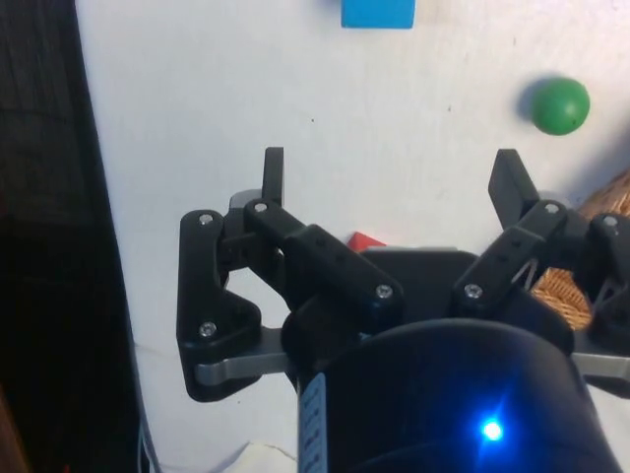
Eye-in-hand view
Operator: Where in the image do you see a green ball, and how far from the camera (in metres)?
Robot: <561, 104>, 0.451 m
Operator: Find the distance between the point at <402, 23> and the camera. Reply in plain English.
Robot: Roughly 0.401 m.
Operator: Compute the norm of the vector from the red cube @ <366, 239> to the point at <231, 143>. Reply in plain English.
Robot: ~0.159 m
